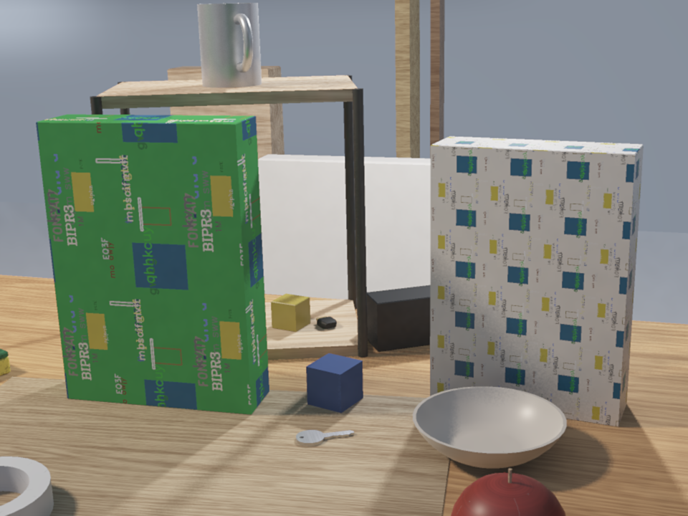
width of the cube at column 335, row 383 - 5.7 centimetres
the plug depth value - 112.0 centimetres
the mug at column 229, row 44 to the cube at column 335, row 383 dist - 39.0 centimetres
